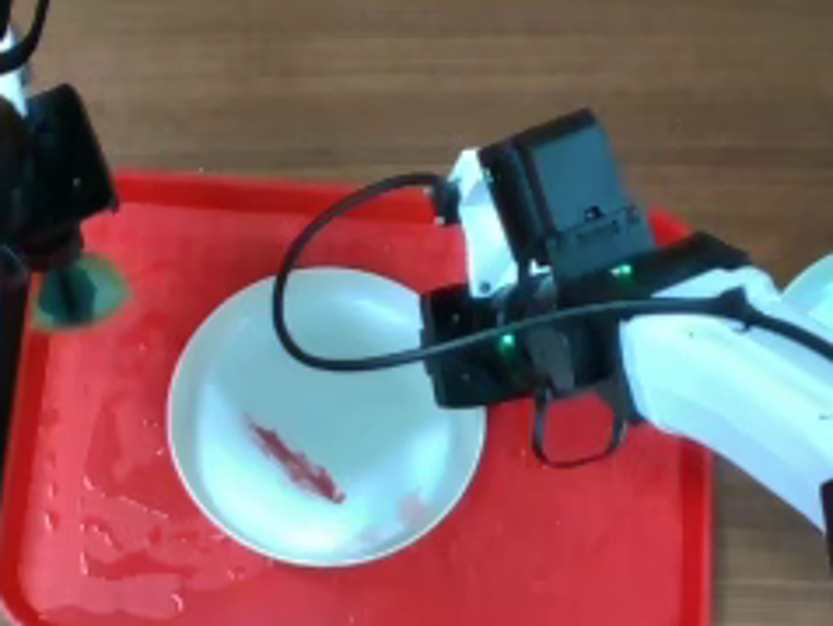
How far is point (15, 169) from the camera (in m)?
0.695
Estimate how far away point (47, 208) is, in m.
0.736
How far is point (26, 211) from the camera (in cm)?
72.2
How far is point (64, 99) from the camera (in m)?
0.745
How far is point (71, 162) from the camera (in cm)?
73.9
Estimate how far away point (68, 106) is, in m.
0.744
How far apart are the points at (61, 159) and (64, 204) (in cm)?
2.2
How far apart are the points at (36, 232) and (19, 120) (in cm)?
5.4
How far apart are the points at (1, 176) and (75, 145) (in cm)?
6.2
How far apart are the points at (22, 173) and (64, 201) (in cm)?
3.7
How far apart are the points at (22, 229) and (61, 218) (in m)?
0.018
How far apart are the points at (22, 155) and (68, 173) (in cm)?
4.2
